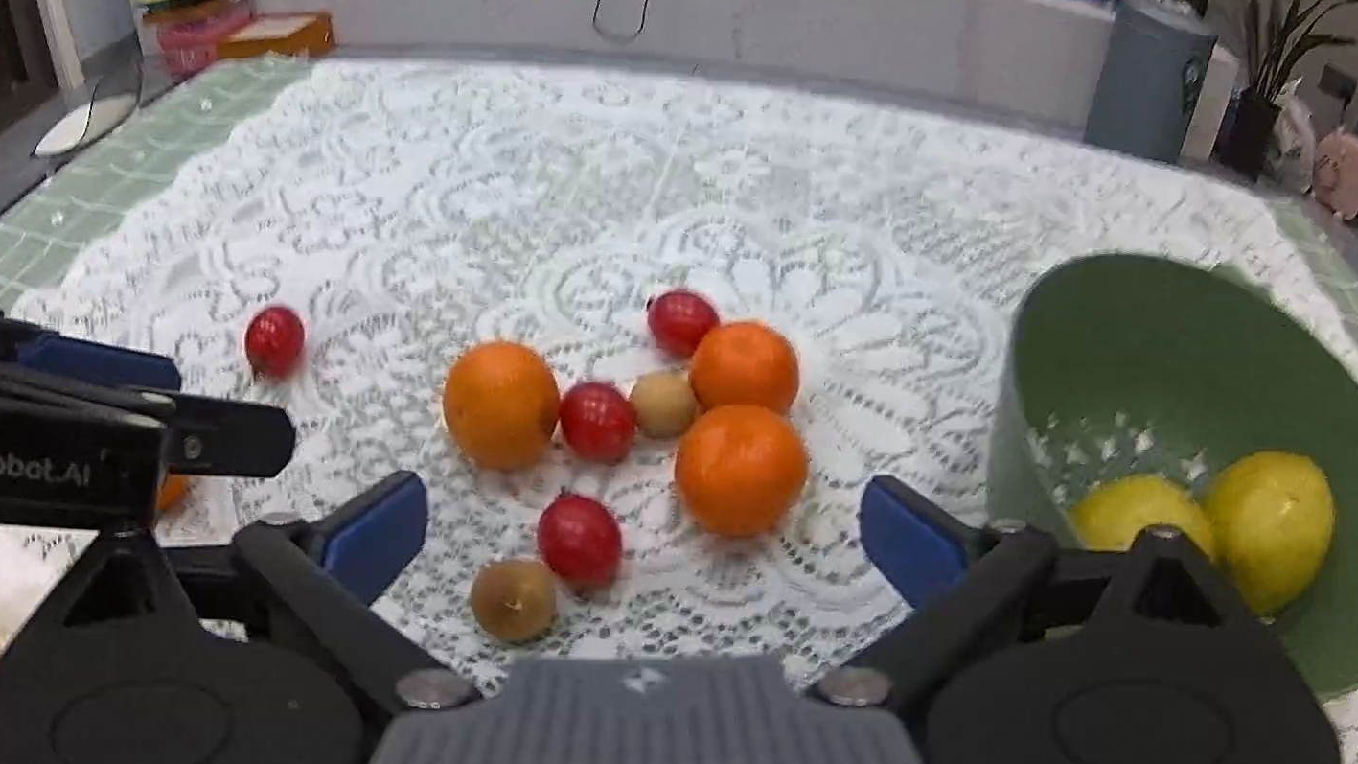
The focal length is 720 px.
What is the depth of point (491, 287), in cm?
36.2
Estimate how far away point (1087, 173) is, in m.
0.481
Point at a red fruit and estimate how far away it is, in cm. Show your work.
Pixel: (580, 541)
Edges: (546, 507), (616, 577)
Size in pixels = √((616 − 546)² + (577 − 507)²) = 99 px
Real size ≈ 3.3 cm
Distance = focal length × real size / size in pixels = 720 × 3.3 / 99 = 24.0 cm
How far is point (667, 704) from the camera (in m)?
0.051
